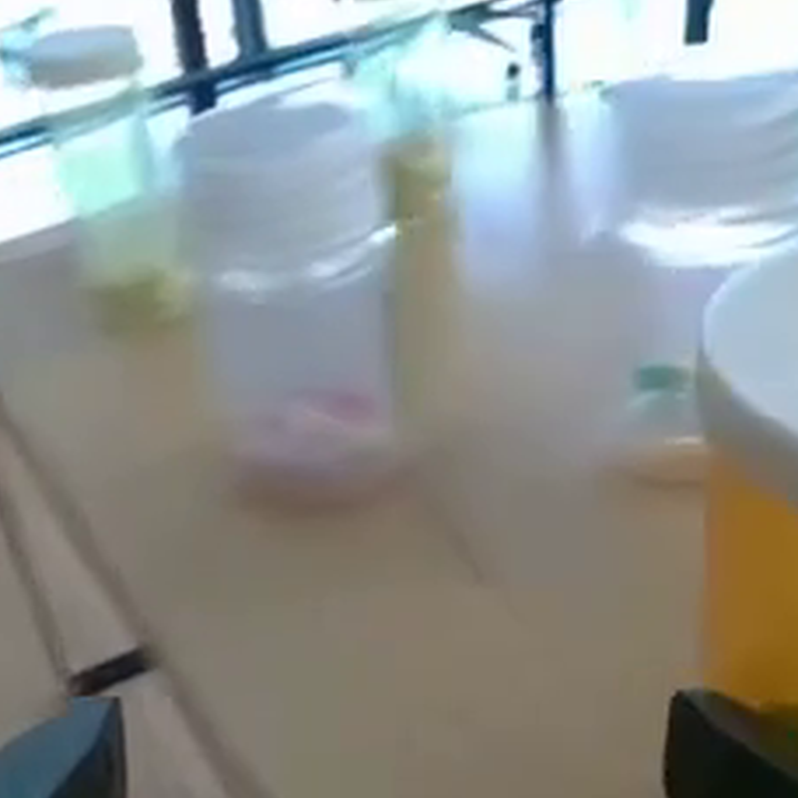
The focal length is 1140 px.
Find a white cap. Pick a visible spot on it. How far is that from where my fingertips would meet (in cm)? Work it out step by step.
Where the fingertips would meet: at (415, 735), depth: about 10.9 cm
White cap: at (78, 54), depth: about 22.5 cm
Forward = object depth - fingertip depth = 22.5 - 10.9 = 11.6 cm
Right of the fingertips: about -5.6 cm
Down from the fingertips: about -11.6 cm
Distance = sqrt(forward^2 + right^2 + down^2) = sqrt(11.6^2 + (-5.6)^2 + (-11.6)^2) = 17.3 cm
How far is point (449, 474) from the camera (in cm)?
20.7
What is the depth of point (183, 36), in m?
2.465
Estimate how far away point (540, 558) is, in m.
0.184
